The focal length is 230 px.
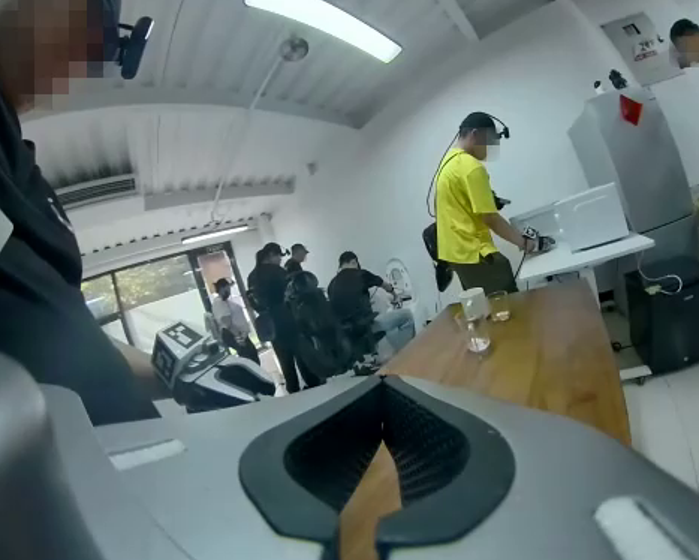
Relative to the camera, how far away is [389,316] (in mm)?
1918

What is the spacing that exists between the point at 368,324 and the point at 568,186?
6.358ft

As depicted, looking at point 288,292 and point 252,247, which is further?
point 252,247

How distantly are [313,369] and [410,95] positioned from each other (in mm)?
2685

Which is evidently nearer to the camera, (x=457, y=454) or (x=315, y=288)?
(x=457, y=454)

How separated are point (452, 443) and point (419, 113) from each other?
256.1 centimetres

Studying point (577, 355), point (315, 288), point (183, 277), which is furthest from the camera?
point (183, 277)

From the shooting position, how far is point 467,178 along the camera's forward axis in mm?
953

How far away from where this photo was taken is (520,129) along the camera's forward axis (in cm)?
127.3

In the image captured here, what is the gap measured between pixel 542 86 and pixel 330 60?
1.82 metres

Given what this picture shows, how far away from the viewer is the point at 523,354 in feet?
1.35

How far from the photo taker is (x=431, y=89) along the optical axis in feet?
5.46

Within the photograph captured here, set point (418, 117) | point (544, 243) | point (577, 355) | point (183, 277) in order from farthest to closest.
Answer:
point (183, 277) → point (418, 117) → point (544, 243) → point (577, 355)

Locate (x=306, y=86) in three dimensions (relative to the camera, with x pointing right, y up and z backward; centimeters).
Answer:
(-48.4, 183.3, -174.8)

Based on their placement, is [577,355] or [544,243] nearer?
[577,355]

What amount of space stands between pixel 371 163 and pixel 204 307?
13.393 ft

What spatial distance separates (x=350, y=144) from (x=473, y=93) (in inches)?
62.27

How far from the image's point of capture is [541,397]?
0.913 ft

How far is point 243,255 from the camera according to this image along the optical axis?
15.353ft

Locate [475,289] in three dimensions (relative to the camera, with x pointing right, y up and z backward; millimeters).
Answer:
(430, -39, -702)

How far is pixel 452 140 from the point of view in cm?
171.4

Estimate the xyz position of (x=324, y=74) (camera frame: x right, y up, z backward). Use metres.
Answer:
(-0.308, 1.888, -1.642)

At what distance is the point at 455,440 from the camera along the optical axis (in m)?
0.07
